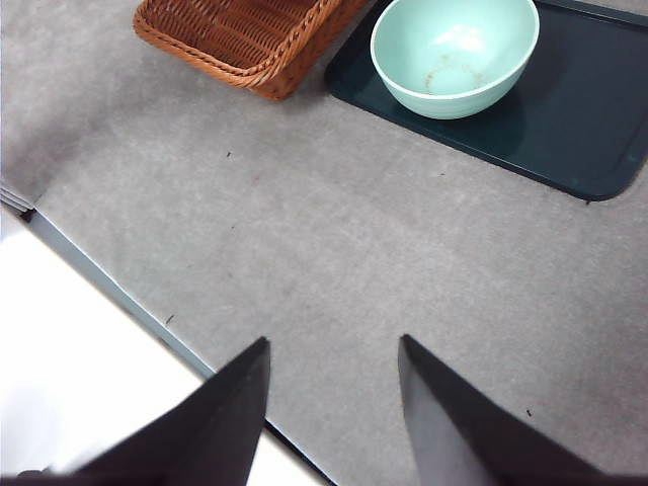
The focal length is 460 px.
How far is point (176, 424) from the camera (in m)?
0.080
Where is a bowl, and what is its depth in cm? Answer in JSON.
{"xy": [455, 56], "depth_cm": 39.0}
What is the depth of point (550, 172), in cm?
33.3
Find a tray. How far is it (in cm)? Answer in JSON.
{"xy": [576, 111], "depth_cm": 34.8}
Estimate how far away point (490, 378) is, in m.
0.296
